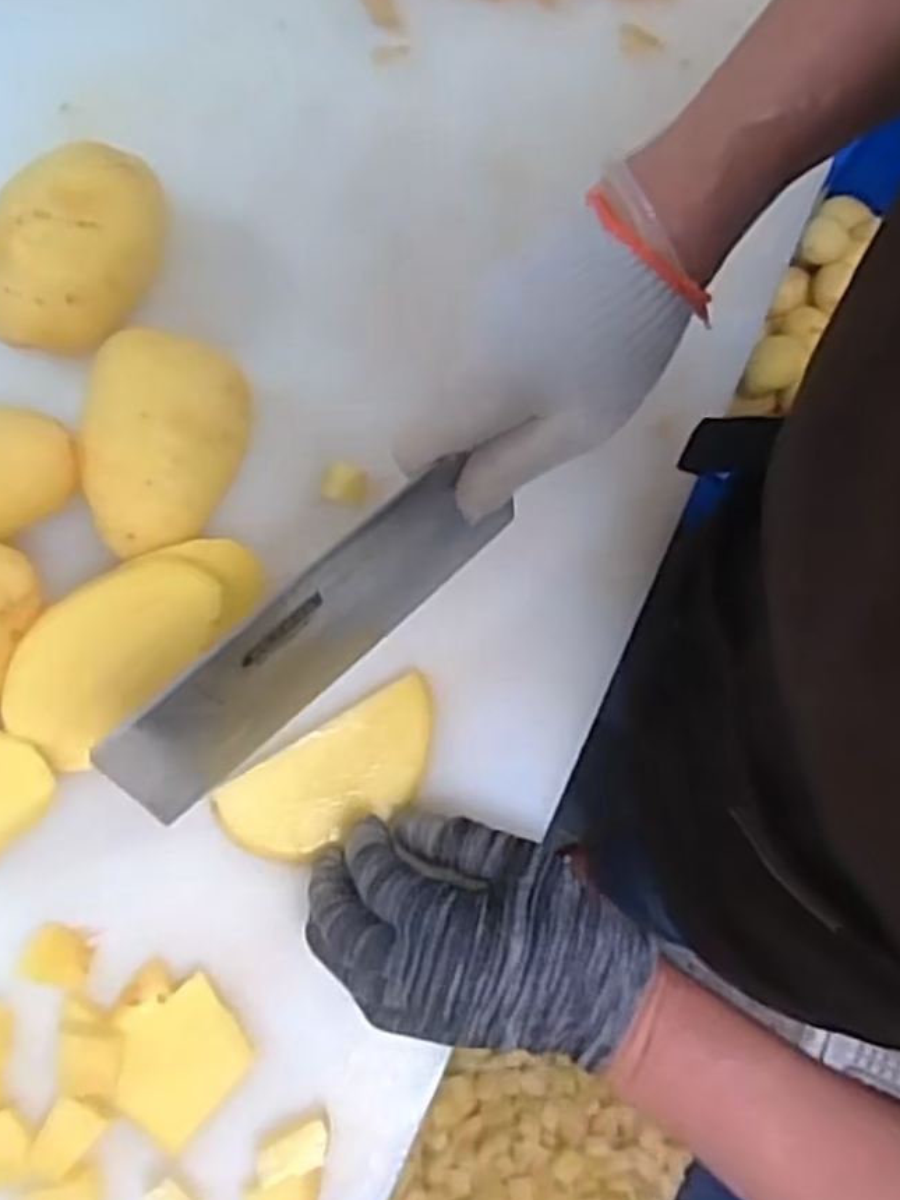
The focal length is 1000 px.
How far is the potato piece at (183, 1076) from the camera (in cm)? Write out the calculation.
Edge pixels: (222, 995), (120, 1118)
Actual size ≈ 6.7 cm
Apparent size = sqrt((222 - 120)^2 + (1118 - 995)^2) = 160 px
Depth = focal length * actual size / apparent size = 1000 * 6.7 / 160 = 41.9 cm
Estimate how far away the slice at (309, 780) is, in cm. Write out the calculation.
Edge pixels: (225, 833), (434, 704)
Actual size ≈ 11.0 cm
Apparent size = sqrt((434 - 225)^2 + (833 - 704)^2) = 246 px
Depth = focal length * actual size / apparent size = 1000 * 11.0 / 246 = 44.7 cm
